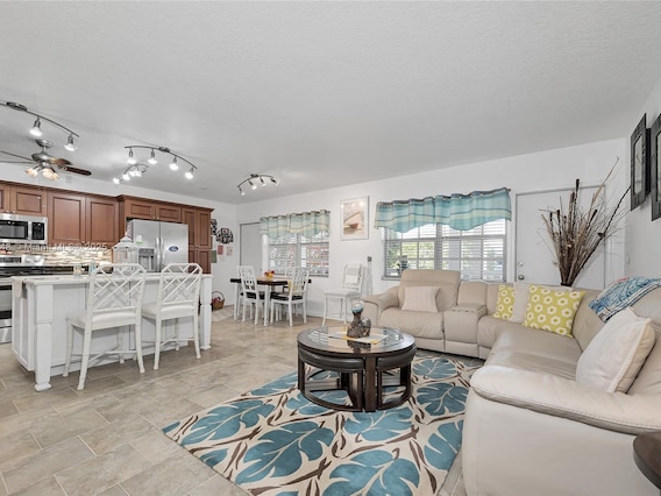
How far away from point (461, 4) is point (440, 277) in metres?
3.19

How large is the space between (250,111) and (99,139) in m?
2.03

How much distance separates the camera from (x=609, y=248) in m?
3.66

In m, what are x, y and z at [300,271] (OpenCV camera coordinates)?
(-0.53, 0.42, 5.69)

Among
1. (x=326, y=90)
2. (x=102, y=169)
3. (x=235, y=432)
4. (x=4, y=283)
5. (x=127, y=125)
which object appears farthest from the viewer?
(x=102, y=169)

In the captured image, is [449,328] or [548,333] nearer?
[548,333]

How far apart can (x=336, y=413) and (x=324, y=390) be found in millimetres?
370

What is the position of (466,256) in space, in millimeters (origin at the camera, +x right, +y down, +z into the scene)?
(1991, 126, 4668)

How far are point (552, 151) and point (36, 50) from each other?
5.09 meters

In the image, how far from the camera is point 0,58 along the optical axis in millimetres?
2191

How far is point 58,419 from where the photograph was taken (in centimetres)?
217

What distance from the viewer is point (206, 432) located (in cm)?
200

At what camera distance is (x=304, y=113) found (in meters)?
3.01

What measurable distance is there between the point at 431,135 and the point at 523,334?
2.22m

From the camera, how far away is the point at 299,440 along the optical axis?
191 cm

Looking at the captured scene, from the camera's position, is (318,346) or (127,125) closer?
(318,346)

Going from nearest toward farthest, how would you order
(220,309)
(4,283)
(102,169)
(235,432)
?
(235,432)
(4,283)
(102,169)
(220,309)

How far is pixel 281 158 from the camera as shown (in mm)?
4351

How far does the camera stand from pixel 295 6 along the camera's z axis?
5.69 feet

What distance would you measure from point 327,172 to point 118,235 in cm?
382

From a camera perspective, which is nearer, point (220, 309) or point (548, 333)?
point (548, 333)

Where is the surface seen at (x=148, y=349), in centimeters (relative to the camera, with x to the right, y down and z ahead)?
(-208, 116, 363)

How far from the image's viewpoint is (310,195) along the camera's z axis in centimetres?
644
